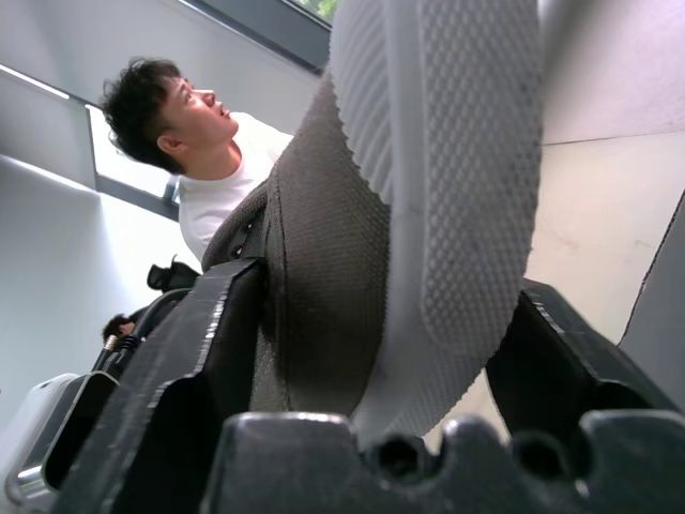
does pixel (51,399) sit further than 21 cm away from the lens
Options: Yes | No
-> No
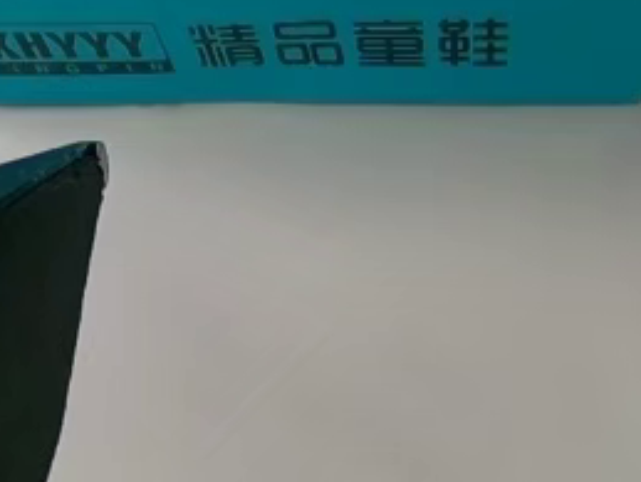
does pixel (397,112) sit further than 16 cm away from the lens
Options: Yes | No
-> Yes
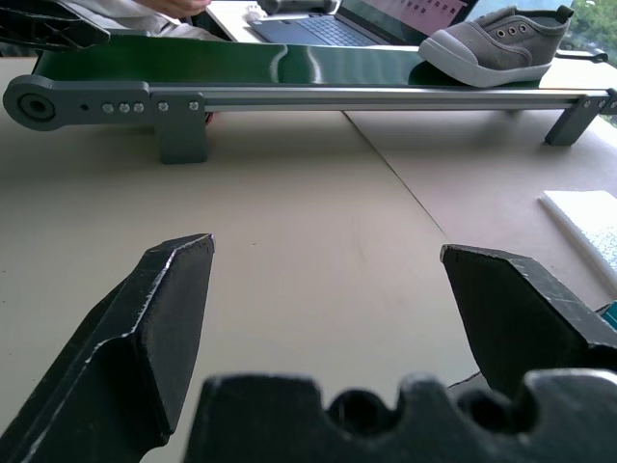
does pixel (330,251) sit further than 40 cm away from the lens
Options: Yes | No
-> No
